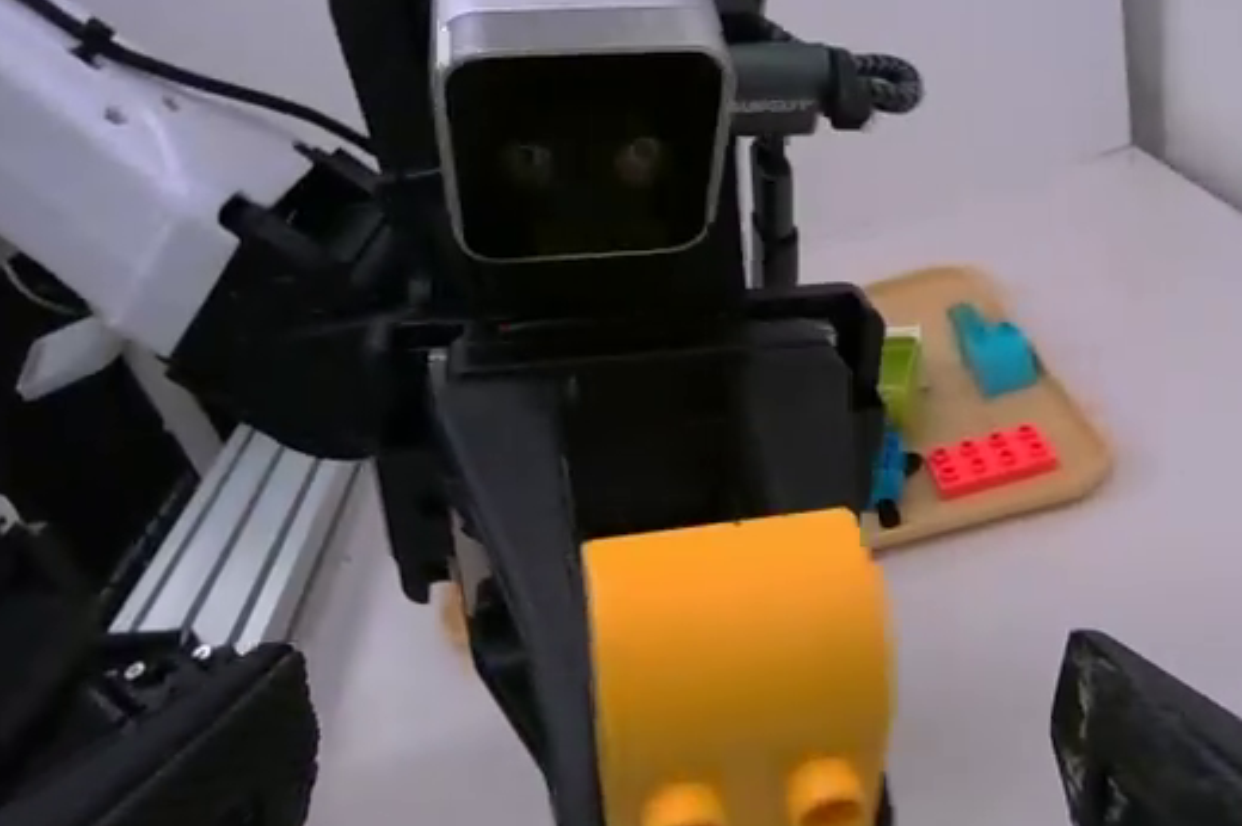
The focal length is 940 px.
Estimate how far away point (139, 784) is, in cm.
6.7
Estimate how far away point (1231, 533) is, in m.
0.436
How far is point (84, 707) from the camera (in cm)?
40.4
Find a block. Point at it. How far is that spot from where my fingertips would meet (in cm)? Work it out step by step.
Where the fingertips would meet: at (678, 691), depth ≈ 9.5 cm
Block: at (744, 683), depth ≈ 9.6 cm
Forward = object depth − fingertip depth = 9.6 − 9.5 = 0.1 cm
Right of the fingertips ≈ 0.7 cm
Down from the fingertips ≈ 0.0 cm
Total distance = √(forward² + right² + down²) = √(0.1² + 0.7² + 0.0²) = 0.7 cm
